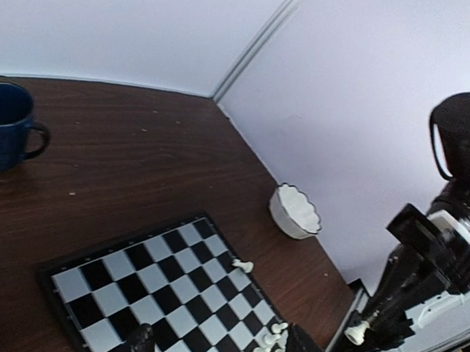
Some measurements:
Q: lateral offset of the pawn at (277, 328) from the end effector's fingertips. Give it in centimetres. right: 8.4 centimetres
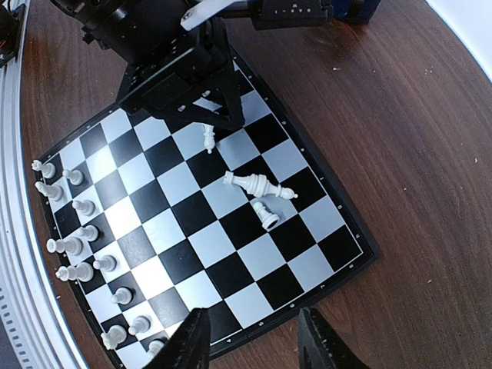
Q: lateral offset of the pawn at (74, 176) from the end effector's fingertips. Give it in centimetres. left: 18.2 centimetres
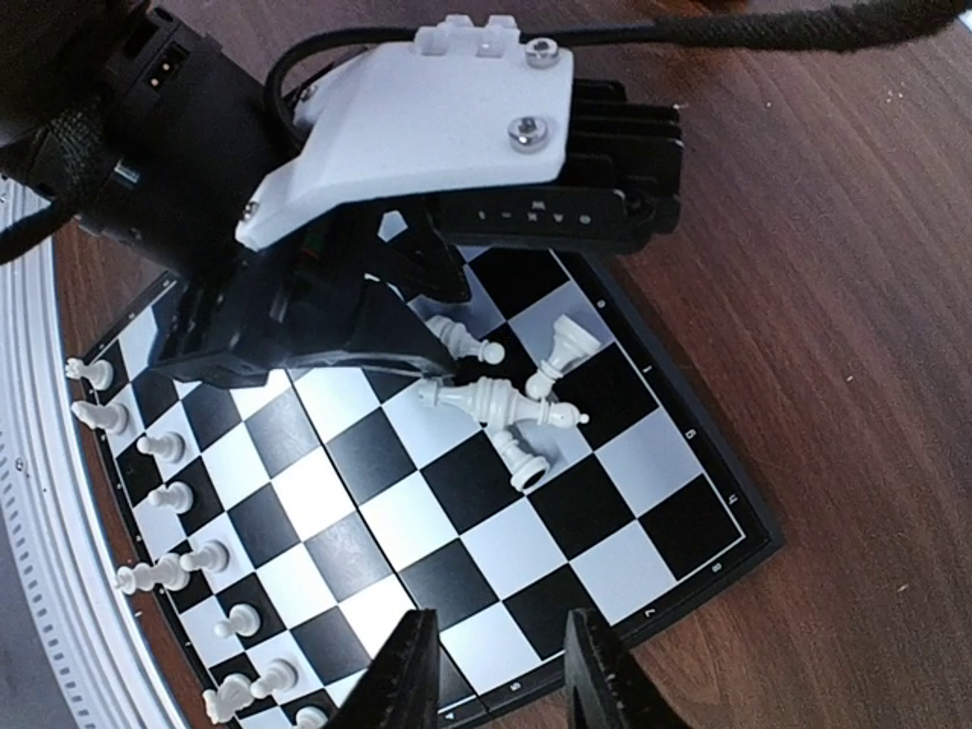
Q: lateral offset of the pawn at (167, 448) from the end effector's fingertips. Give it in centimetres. left: 16.5 centimetres
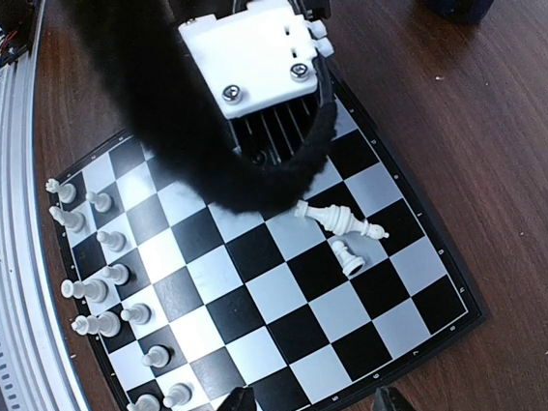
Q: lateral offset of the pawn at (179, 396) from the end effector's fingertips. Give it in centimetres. left: 9.4 centimetres
